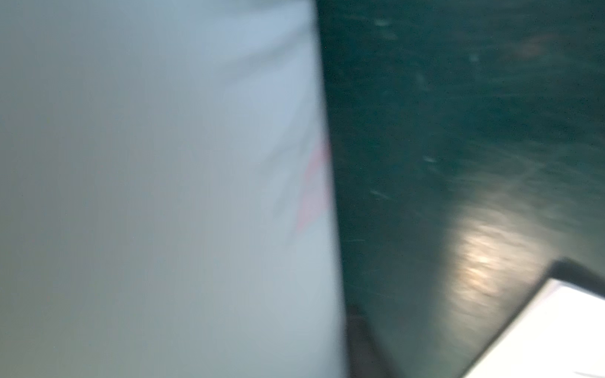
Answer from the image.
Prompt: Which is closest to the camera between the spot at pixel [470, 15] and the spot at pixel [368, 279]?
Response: the spot at pixel [470, 15]

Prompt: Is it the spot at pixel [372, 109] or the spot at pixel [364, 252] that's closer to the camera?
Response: the spot at pixel [372, 109]

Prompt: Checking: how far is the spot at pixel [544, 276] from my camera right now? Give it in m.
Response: 0.101 metres

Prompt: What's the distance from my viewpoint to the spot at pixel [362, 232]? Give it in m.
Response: 0.151 metres

